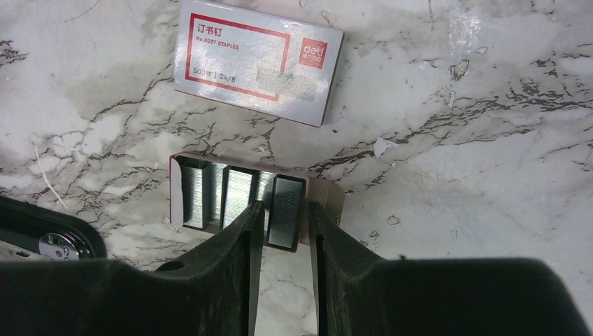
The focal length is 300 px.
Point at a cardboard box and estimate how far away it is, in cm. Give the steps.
Location: (256, 59)
Edges: (177, 41), (332, 79)
Size in pixels = √((332 − 177)² + (79 − 41)²) = 160 px
True size ≈ 6.8 cm
Distance = focal length × true size ÷ size in pixels = 300 × 6.8 ÷ 160 = 12.8 cm
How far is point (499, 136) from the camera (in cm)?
12.6
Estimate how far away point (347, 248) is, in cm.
8.7
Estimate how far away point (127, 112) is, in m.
0.16
